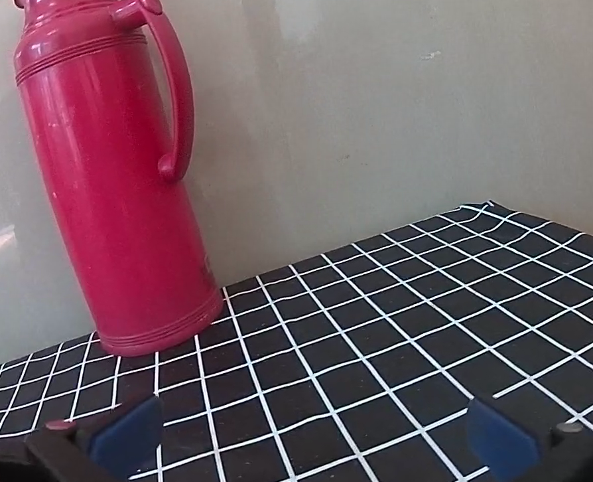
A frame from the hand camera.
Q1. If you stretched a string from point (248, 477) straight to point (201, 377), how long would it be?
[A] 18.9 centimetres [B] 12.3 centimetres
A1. [B]

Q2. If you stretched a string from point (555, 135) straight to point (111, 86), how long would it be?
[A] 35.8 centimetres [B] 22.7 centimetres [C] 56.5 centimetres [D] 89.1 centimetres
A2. [C]

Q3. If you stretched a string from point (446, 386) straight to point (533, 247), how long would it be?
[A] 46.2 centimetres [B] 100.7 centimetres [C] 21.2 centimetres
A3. [C]

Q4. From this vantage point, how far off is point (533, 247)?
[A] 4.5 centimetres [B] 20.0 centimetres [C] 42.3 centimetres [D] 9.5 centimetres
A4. [C]

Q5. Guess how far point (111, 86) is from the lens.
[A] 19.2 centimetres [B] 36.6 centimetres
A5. [B]

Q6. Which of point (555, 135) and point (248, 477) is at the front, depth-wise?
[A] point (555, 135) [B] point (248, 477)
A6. [B]

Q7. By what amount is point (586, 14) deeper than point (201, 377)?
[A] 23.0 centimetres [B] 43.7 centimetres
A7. [A]

